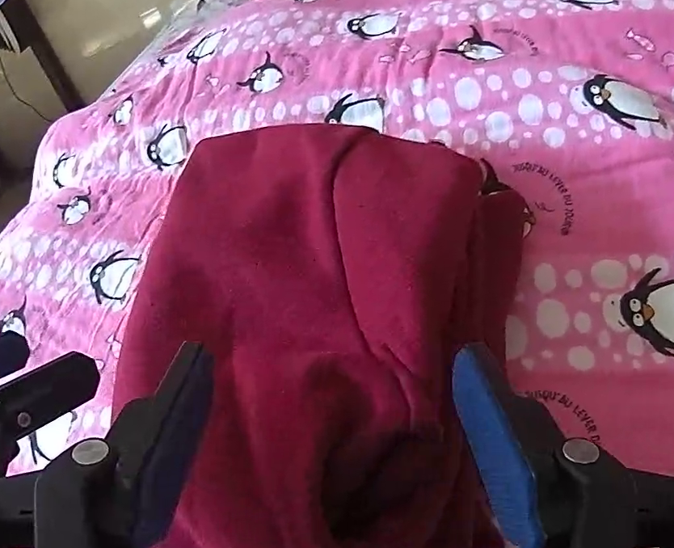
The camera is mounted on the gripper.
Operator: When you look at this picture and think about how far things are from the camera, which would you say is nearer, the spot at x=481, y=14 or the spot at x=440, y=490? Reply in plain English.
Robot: Of the two, the spot at x=481, y=14 and the spot at x=440, y=490, the one nearest the camera is the spot at x=440, y=490.
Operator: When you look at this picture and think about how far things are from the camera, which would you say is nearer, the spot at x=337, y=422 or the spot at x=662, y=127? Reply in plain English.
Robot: Of the two, the spot at x=337, y=422 and the spot at x=662, y=127, the one nearest the camera is the spot at x=337, y=422.
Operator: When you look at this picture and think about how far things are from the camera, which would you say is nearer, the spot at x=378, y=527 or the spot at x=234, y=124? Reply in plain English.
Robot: Of the two, the spot at x=378, y=527 and the spot at x=234, y=124, the one nearest the camera is the spot at x=378, y=527.
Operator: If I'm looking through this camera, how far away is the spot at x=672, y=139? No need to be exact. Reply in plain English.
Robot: The spot at x=672, y=139 appears at a camera distance of 24 cm.
